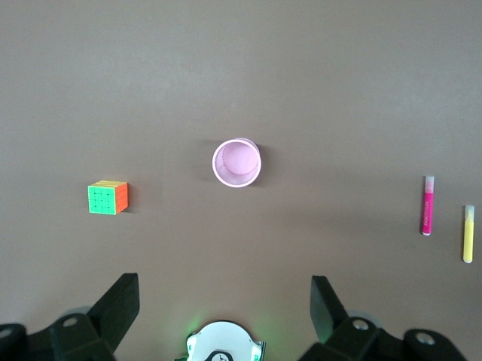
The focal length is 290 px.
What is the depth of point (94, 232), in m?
0.695
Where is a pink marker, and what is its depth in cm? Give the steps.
Location: (429, 180)
Edge pixels: (426, 235), (430, 176)
Span in pixels = sqrt((430 - 426)^2 + (235 - 176)^2) = 59 px
Real span: about 12.9 cm
Distance from the camera = focal length * real span / span in pixels = 290 * 12.9 / 59 = 63.4 cm
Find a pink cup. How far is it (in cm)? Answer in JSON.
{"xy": [236, 158], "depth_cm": 62.7}
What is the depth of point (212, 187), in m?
0.651
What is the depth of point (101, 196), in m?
0.612
